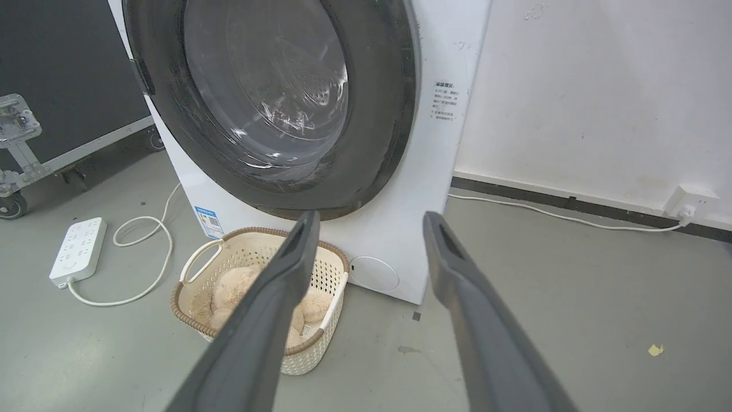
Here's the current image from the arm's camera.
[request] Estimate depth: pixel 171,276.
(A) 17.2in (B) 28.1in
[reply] B
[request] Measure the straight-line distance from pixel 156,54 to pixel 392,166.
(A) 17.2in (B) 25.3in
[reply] A
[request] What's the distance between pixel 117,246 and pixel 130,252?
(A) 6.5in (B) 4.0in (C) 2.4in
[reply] C
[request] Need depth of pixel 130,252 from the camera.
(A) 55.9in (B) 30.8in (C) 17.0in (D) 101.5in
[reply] B
